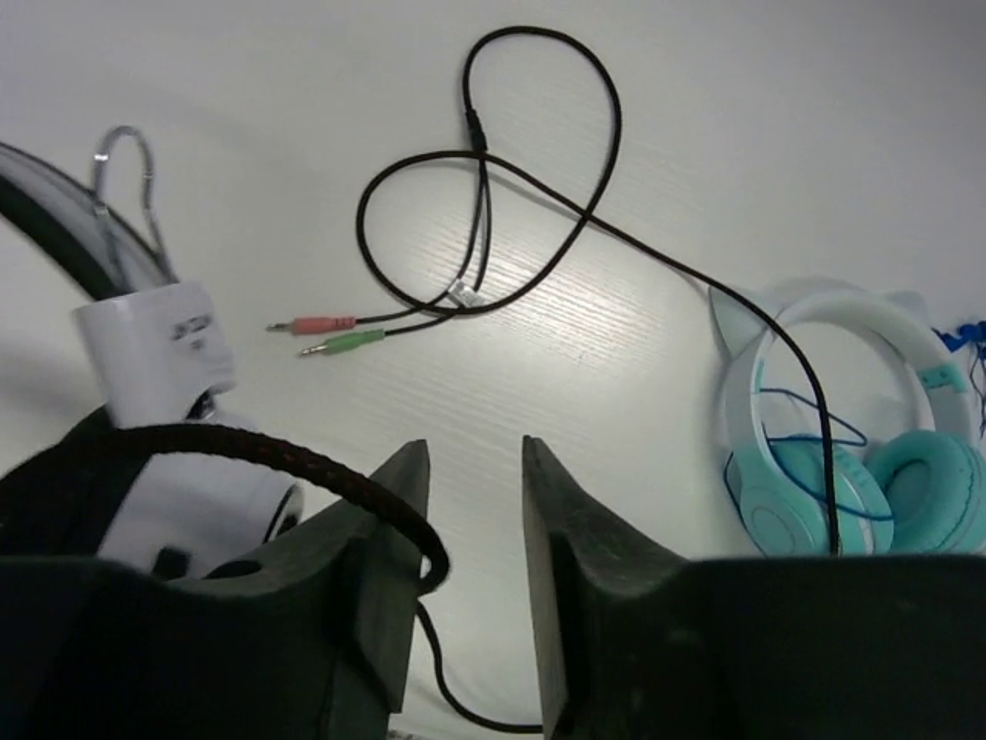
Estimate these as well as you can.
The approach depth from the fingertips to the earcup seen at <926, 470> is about 11.6 centimeters.
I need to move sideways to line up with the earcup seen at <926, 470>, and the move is 27.9 centimeters right.
